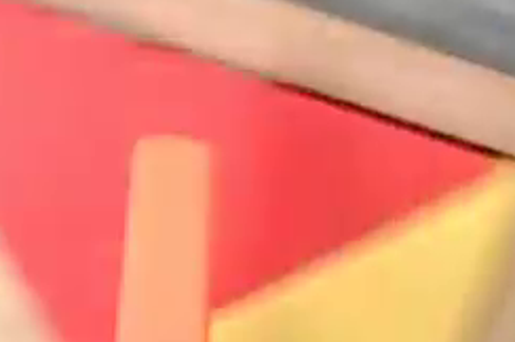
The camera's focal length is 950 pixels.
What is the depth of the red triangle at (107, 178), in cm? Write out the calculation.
Real span ≈ 4.2 cm
Edges: (57, 333), (150, 46)
Span in pixels = √((150 - 57)² + (333 - 46)²) = 302 px
Distance from the camera = focal length · real span / span in pixels = 950 · 4.2 / 302 = 13.2 cm
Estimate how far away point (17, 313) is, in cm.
14.5
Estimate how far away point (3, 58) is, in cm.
12.4
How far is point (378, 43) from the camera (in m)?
0.125
